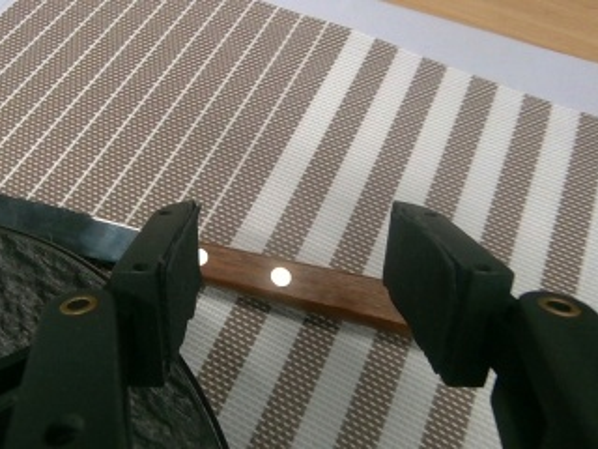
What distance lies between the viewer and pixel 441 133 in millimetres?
170

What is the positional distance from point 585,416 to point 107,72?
18.7cm

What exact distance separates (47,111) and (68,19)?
2.10 inches

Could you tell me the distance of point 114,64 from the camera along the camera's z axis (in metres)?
0.17

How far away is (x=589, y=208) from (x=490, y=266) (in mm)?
117

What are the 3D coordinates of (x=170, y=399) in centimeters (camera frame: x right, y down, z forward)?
(-3.2, 4.4, 10.0)

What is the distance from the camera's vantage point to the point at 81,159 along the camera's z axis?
0.15m

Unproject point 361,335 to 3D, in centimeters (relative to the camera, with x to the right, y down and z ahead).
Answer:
(2.0, 3.6, 13.5)

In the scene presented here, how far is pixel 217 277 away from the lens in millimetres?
128

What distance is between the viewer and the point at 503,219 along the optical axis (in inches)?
6.24

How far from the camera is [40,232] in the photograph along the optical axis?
13.2 centimetres

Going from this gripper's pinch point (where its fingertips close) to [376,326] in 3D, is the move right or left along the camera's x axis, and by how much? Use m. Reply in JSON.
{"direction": "right", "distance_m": 0.026}

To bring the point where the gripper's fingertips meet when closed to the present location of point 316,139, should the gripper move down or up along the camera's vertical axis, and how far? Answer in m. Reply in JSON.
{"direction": "up", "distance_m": 0.040}

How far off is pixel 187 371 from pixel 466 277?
0.07m

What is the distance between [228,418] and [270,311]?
34 millimetres

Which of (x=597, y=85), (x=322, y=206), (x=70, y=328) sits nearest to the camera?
(x=70, y=328)

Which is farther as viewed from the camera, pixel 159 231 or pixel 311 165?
pixel 311 165

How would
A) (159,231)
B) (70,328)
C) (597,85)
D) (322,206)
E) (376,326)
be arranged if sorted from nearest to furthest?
(70,328) → (159,231) → (376,326) → (322,206) → (597,85)

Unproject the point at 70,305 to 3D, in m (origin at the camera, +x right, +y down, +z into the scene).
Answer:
(-0.037, 0.013, 0.063)

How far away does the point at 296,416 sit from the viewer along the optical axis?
12.3 centimetres

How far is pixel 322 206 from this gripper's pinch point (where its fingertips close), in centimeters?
4.3

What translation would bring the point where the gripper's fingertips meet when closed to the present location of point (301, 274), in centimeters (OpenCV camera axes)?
(0.3, 0.9, 1.8)

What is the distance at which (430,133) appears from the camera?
170mm

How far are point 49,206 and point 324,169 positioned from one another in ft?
0.33

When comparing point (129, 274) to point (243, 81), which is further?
point (243, 81)

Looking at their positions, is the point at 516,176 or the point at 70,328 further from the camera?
the point at 516,176

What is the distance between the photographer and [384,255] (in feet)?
0.48
